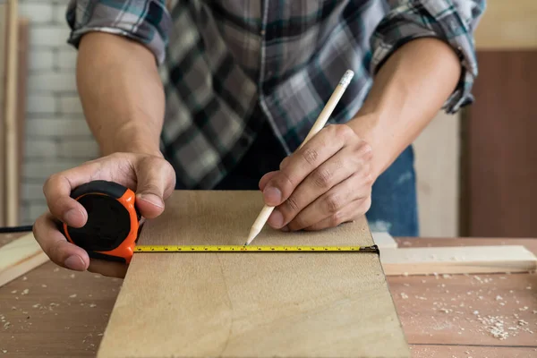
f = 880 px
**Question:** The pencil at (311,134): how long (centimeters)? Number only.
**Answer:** 17.8

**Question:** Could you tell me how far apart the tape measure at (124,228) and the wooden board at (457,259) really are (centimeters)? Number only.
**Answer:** 32.8

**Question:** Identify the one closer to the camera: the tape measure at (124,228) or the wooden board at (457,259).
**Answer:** tape measure

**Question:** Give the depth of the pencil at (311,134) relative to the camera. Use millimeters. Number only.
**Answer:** 764

